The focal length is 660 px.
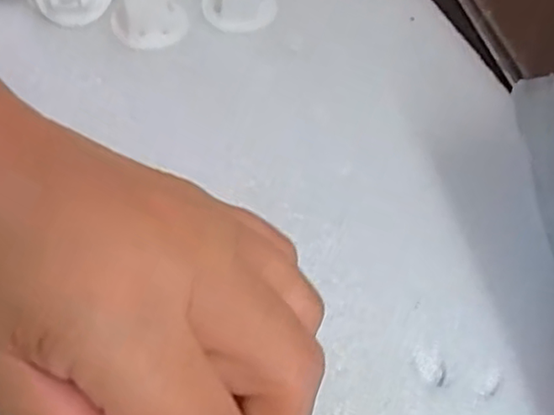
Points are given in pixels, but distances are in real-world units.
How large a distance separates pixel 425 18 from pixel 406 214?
0.114 m

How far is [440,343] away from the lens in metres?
0.211

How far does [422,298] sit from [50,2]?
19.3 centimetres

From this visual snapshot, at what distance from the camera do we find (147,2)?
0.281 meters

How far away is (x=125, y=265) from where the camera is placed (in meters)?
0.136

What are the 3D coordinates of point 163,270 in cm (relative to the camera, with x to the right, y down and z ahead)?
(-2.5, 1.4, 13.9)

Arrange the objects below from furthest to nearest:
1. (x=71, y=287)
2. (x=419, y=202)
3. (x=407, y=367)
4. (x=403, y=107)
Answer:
(x=403, y=107)
(x=419, y=202)
(x=407, y=367)
(x=71, y=287)

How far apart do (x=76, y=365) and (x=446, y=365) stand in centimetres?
12.3

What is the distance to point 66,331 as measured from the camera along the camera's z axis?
0.424 ft

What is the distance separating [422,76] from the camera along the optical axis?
27.9 cm

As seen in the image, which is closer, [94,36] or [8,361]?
[8,361]

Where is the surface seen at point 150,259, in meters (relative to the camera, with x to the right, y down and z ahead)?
(-0.028, 0.011, 0.139)

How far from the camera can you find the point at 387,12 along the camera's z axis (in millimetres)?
311

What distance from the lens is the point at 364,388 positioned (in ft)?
0.662

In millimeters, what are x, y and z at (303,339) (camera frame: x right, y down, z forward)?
(6, 31, 153)

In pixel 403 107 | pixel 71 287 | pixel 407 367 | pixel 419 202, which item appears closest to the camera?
pixel 71 287

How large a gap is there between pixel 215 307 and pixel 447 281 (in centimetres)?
10.3

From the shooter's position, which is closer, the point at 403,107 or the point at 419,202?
the point at 419,202

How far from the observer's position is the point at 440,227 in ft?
0.765

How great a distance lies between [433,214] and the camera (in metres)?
0.236

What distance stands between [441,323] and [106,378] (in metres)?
0.122

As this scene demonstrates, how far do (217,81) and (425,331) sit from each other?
13.4cm

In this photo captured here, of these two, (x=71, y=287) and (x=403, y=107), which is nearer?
(x=71, y=287)
